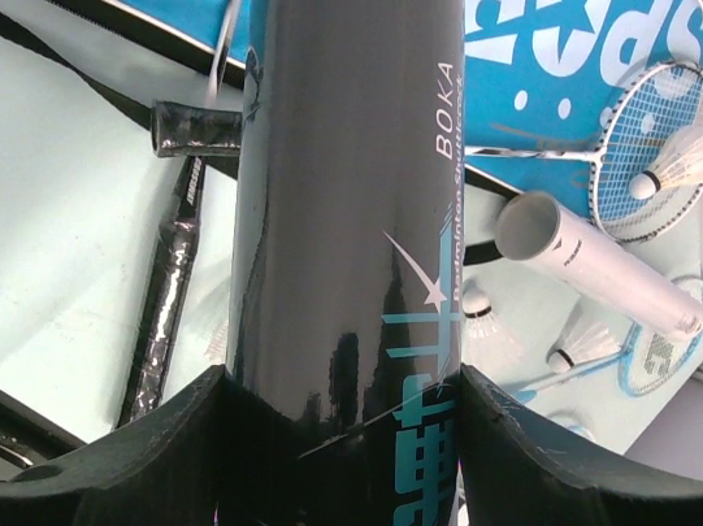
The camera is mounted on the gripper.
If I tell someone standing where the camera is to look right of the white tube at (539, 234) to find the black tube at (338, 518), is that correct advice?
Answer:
No
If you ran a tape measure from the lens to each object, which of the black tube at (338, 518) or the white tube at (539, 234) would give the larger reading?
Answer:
The white tube
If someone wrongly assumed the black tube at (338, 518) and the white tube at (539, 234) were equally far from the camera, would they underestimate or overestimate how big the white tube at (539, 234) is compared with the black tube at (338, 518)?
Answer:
Underestimate
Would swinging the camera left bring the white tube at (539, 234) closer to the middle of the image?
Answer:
No
